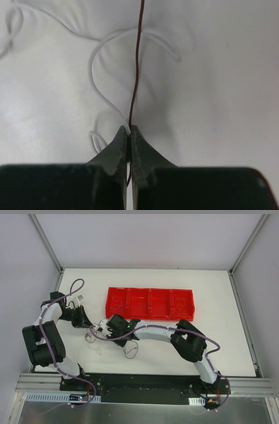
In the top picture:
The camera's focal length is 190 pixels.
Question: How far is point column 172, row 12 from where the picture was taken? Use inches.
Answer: roughly 4.8 inches

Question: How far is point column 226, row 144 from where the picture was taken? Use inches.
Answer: roughly 6.1 inches

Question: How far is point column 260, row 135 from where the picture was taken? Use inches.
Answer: roughly 6.0 inches

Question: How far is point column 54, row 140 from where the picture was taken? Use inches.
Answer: roughly 5.9 inches

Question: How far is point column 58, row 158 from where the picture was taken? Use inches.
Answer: roughly 6.1 inches

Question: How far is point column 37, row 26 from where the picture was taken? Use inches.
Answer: roughly 4.8 inches

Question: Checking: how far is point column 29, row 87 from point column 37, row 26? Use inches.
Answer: roughly 1.7 inches

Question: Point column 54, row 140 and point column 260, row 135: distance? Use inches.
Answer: roughly 6.5 inches

